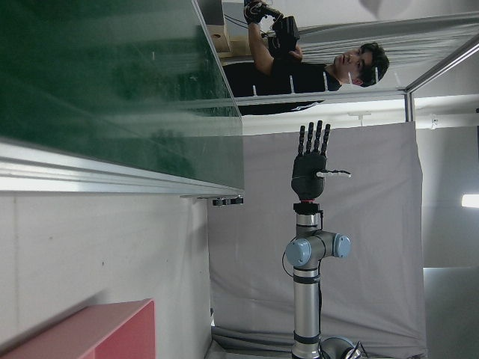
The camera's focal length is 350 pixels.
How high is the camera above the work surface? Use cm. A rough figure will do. It's 31 cm up.
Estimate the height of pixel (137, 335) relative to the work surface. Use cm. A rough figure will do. It's 8 cm up.
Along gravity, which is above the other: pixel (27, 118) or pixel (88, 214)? It's pixel (27, 118).
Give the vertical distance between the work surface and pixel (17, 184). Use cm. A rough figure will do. It's 21 cm up.
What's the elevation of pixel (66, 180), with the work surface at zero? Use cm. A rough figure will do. It's 21 cm up.
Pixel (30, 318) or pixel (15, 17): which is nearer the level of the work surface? It's pixel (30, 318).
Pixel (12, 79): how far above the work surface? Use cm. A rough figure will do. Its height is 21 cm.
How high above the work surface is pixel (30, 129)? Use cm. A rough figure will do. It's 21 cm up.
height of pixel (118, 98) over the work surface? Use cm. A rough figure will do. It's 21 cm up.
